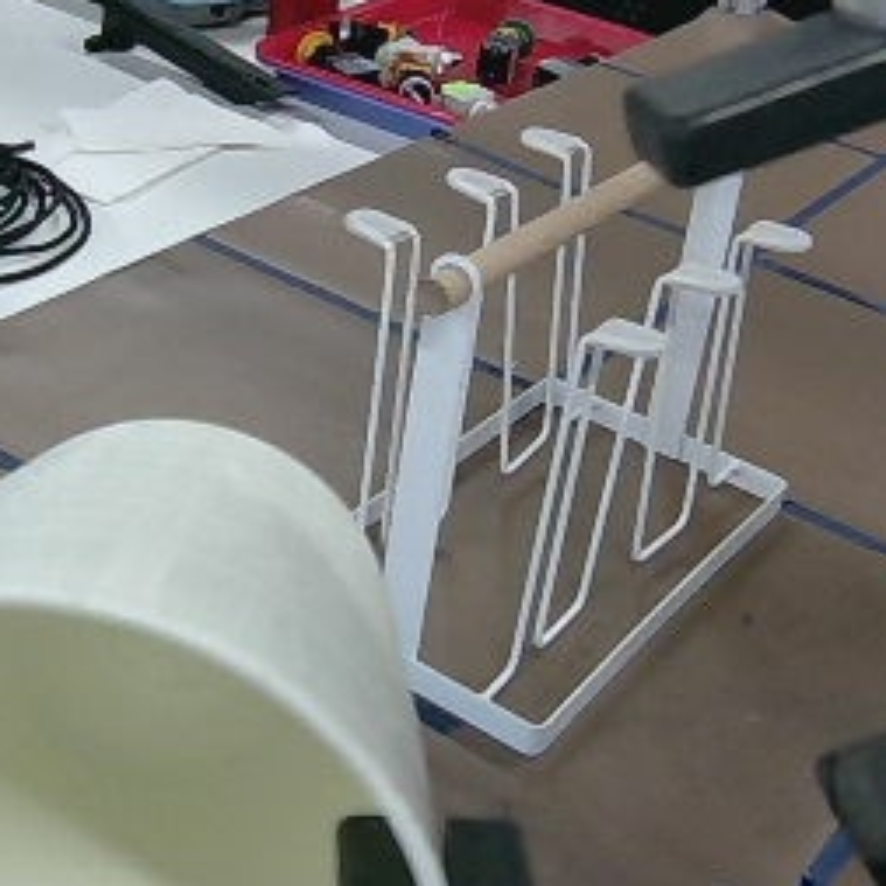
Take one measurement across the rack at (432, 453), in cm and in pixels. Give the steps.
True span: about 23.8 cm
Opposite edges: (573, 139), (600, 692)
Apparent span = sqrt((600 - 573)^2 + (692 - 139)^2) = 554 px
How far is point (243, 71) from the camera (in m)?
1.322
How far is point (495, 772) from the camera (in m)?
0.594
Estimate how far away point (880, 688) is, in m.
0.657
